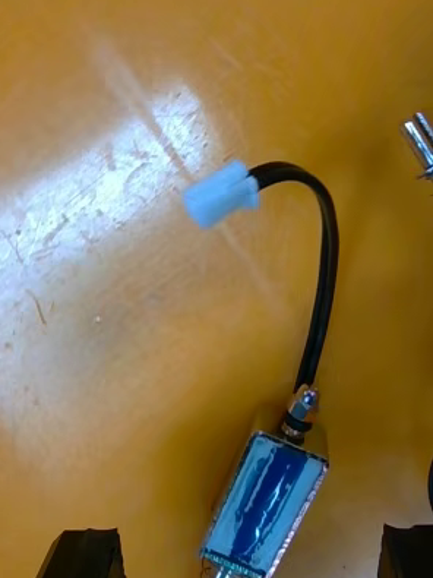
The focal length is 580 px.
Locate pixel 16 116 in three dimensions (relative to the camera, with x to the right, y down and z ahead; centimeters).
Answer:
(-4.0, -3.4, 11.6)

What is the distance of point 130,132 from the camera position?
11.3 cm

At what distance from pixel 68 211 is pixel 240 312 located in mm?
41

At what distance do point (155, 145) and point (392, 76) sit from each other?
0.047 meters

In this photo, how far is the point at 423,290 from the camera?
11.1 centimetres

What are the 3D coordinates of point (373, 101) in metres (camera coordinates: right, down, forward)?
(0.030, -0.035, 0.105)

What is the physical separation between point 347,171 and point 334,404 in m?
0.048

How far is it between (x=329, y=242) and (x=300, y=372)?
0.090 feet

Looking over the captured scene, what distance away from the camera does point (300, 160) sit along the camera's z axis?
11.0 cm

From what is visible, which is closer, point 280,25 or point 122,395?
point 280,25

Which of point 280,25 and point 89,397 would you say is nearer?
point 280,25

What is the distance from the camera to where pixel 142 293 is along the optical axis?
0.120 metres

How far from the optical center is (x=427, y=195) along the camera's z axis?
4.23 inches

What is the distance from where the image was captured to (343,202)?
0.110m

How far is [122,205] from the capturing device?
0.117m

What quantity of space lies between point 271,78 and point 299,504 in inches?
3.19

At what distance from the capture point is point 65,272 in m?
0.122

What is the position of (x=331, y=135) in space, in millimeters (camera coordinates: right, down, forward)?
(22, -29, 108)

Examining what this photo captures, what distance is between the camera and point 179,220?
0.380ft

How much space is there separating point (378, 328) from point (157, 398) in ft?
0.160
